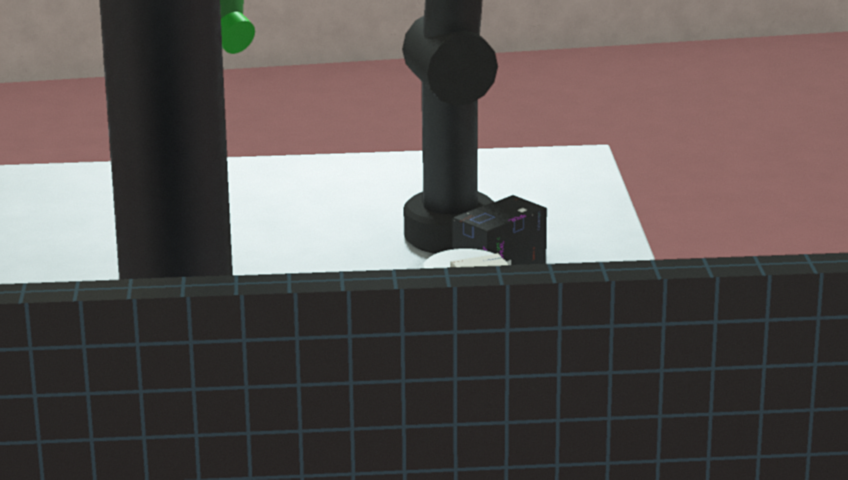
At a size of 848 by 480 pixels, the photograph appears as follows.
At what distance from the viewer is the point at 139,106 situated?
1317 millimetres

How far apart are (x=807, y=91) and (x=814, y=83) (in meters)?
0.058

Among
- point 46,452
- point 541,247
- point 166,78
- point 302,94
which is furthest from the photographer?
point 302,94

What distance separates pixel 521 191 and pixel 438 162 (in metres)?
0.181

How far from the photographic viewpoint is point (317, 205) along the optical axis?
2132 mm

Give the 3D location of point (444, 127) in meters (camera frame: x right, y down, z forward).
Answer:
(0.019, -0.103, 1.986)

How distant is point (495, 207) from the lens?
189.4 centimetres

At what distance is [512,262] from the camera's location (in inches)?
74.12

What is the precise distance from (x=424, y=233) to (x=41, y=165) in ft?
1.502

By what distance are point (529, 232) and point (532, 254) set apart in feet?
0.075

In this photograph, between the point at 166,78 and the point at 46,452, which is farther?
the point at 166,78

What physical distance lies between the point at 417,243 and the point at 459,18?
0.727 ft

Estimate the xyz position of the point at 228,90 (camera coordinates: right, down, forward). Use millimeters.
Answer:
(-446, -341, 4937)

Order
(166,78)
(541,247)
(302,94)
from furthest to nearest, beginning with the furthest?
(302,94)
(541,247)
(166,78)

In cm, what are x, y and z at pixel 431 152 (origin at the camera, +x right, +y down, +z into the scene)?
(0.7, -8.1, 200.2)

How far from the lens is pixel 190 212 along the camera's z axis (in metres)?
1.345

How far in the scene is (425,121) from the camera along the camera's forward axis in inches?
78.65

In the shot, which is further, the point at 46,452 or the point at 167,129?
the point at 167,129

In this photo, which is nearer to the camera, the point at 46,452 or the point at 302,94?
the point at 46,452

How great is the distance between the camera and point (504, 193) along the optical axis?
2.156 m

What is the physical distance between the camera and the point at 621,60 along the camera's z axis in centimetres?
510.3

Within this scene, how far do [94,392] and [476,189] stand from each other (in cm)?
113.8

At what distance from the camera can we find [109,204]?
2139 mm
